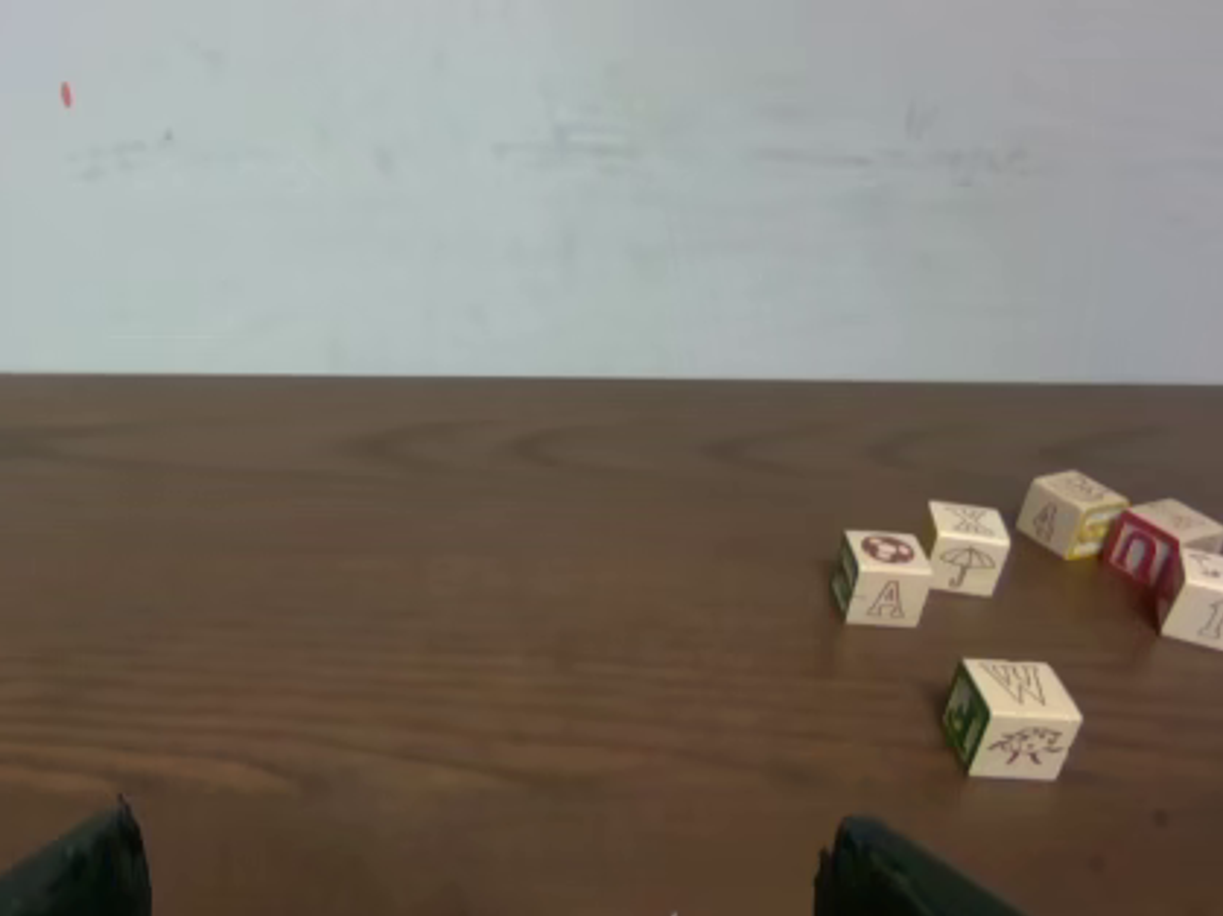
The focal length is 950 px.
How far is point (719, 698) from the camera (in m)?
0.36
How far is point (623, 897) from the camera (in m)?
0.29
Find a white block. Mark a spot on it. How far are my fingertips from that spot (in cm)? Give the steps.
Where the fingertips would meet: pixel (475, 862), depth ≈ 9.5 cm
White block: pixel (967, 526), depth ≈ 41.7 cm
Forward = object depth - fingertip depth = 41.7 - 9.5 = 32.2 cm
Right of the fingertips ≈ 21.4 cm
Down from the fingertips ≈ -3.4 cm
Total distance = √(forward² + right² + down²) = √(32.2² + 21.4² + (-3.4)²) = 38.8 cm
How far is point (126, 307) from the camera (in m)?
0.59
